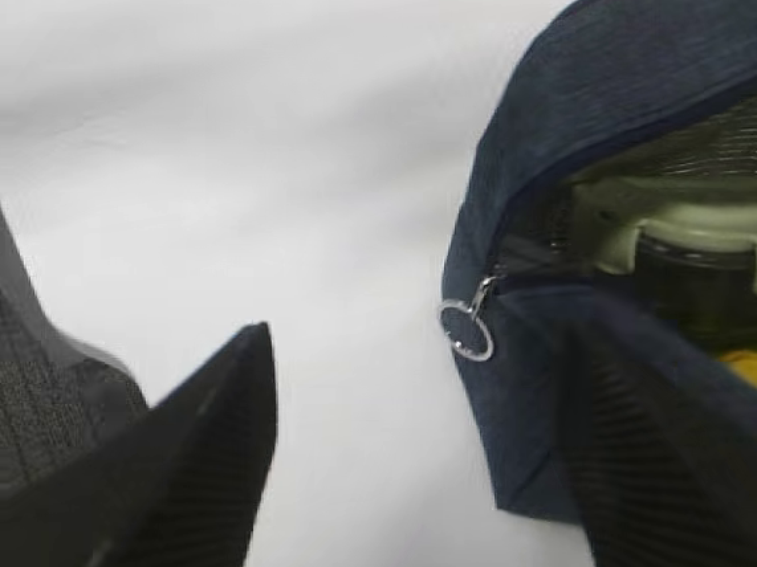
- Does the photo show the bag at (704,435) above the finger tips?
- no
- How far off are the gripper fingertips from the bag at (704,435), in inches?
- about 2.1 in
